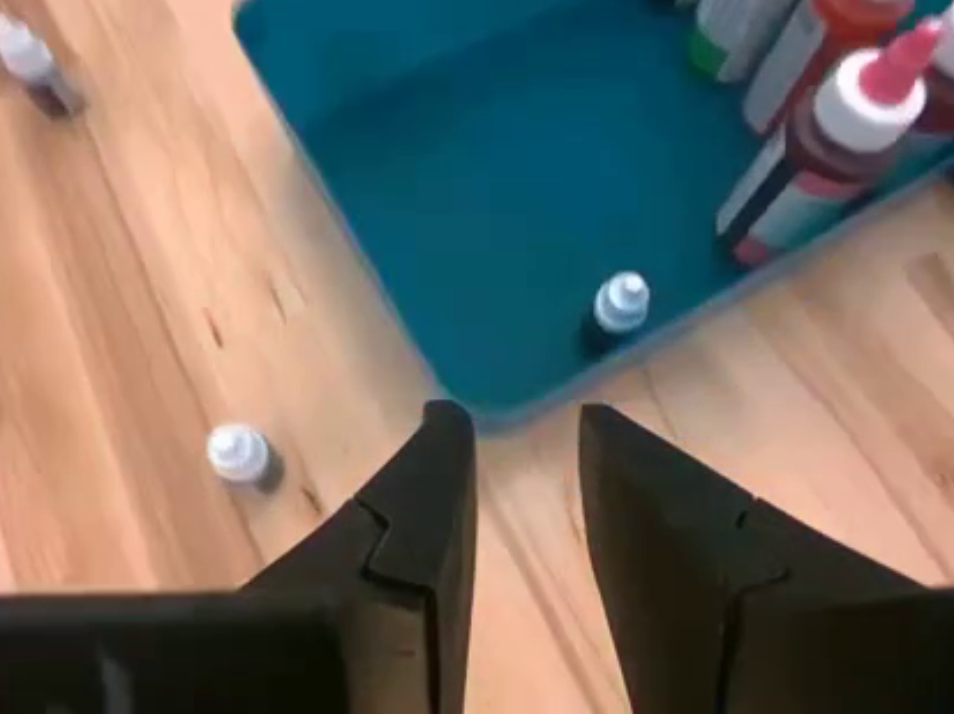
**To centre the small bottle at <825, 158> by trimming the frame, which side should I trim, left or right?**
left

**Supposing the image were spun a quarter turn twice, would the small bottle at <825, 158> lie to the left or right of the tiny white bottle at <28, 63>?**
left

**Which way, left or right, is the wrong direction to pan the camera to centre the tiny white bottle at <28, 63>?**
right

